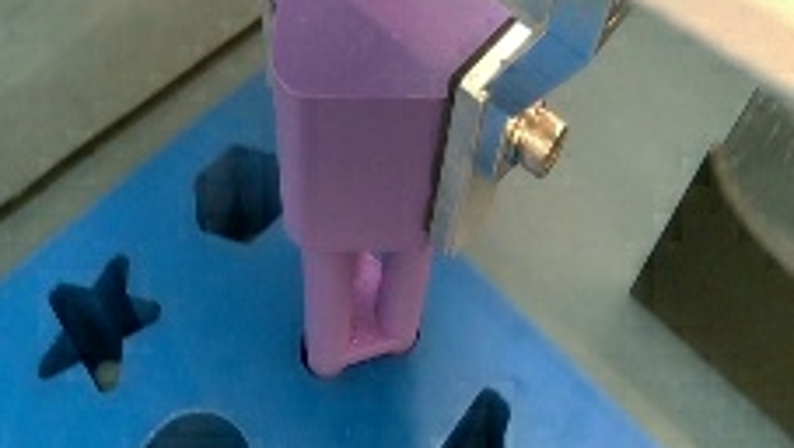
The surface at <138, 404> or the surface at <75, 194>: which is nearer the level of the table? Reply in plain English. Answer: It's the surface at <75, 194>.
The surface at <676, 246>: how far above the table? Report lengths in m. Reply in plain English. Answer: Its height is 0.035 m.
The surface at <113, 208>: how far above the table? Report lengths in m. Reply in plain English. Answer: Its height is 0.052 m.
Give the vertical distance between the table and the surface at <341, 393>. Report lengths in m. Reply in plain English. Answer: Its height is 0.049 m.
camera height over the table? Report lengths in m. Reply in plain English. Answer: It's 0.227 m up.
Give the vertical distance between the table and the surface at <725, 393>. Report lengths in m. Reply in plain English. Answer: Its height is 0.000 m.
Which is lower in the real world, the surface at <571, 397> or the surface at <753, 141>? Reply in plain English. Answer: It's the surface at <753, 141>.
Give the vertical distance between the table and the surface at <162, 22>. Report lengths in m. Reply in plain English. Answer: It's 0.022 m up.
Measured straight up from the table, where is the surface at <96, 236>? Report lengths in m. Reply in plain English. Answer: It's 0.051 m up.
